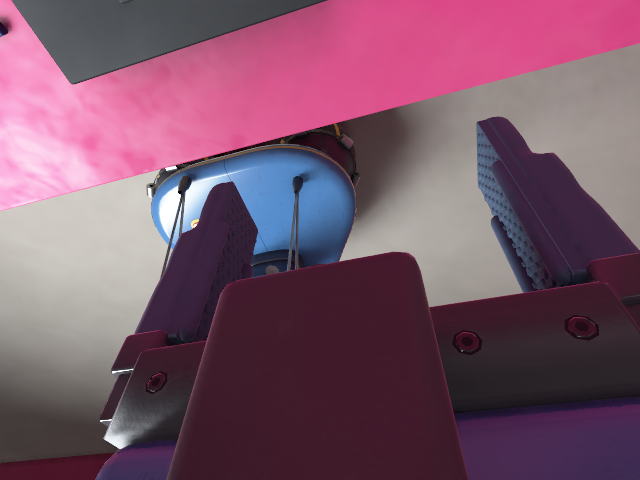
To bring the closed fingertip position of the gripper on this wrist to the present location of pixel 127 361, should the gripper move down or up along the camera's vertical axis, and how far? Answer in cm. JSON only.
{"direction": "down", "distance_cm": 5.4}

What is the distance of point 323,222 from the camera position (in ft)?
3.386

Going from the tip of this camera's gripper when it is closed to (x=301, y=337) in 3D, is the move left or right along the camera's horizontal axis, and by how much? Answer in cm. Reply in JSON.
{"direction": "left", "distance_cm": 1.6}

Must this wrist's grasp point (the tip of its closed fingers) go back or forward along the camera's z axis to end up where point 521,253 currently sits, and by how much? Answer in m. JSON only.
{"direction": "back", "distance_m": 0.042}

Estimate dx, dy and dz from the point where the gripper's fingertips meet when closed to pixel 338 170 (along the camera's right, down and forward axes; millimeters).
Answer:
(31, -147, 784)

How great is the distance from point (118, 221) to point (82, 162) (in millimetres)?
1191

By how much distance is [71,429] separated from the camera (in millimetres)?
2697

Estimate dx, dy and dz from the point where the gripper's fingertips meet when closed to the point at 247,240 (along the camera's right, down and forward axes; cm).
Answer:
(-4.4, 2.4, 0.4)

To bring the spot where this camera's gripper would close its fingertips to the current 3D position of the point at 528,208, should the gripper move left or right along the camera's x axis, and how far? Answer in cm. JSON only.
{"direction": "right", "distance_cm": 4.0}

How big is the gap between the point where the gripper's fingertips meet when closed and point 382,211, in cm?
120.5

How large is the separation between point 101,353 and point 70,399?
675 mm

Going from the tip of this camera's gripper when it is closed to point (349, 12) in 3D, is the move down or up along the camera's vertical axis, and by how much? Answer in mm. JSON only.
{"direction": "up", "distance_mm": 127}

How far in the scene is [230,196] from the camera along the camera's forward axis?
0.497 ft

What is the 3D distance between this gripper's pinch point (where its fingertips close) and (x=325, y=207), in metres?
0.845

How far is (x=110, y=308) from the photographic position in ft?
5.750

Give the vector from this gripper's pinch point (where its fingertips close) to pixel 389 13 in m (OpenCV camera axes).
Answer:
(0.032, -0.126, 0.098)

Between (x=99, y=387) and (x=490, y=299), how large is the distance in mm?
2713

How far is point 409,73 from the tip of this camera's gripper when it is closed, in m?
0.165

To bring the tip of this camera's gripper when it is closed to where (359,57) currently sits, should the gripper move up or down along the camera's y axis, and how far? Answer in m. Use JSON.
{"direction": "up", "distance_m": 0.106}

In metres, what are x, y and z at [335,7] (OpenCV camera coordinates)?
(0.010, -0.153, 0.252)
